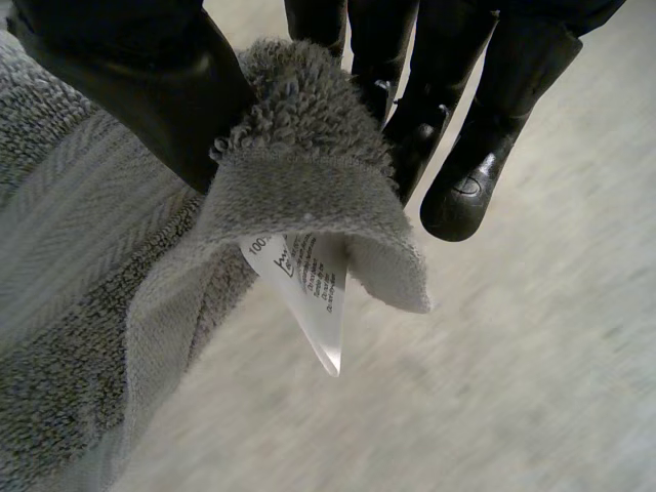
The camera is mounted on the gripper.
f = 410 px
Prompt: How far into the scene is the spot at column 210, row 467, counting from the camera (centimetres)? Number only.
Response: 50

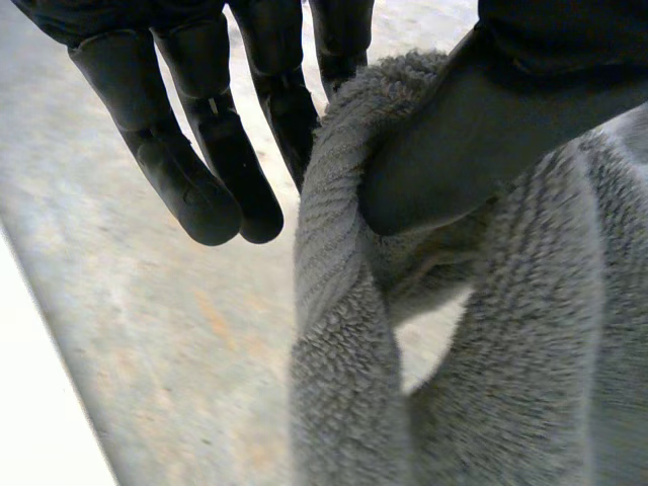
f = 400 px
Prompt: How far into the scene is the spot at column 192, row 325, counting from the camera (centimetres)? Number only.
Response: 57

